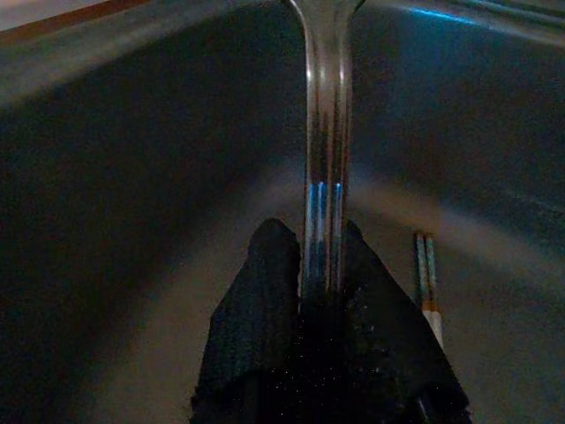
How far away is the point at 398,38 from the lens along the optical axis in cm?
24.7

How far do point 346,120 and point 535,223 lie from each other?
0.967 ft

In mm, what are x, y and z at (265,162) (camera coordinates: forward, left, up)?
(295, 14, 37)

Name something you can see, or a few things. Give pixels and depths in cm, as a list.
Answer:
- handle (324, 133): 7.0 cm

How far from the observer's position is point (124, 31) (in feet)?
0.546

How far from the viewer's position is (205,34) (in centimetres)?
20.1

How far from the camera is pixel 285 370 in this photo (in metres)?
0.056

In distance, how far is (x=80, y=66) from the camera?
5.83 inches

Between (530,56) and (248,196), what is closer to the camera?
(530,56)

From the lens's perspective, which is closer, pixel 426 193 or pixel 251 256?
pixel 251 256

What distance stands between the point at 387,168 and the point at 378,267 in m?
0.251

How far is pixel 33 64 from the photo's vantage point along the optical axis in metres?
0.136

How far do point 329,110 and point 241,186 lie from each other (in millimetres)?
224

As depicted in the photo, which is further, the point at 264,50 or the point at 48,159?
the point at 264,50

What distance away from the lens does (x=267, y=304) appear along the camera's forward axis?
63 mm

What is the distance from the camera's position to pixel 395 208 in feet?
1.044

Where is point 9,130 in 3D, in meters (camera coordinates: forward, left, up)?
(0.127, 0.098, 0.028)
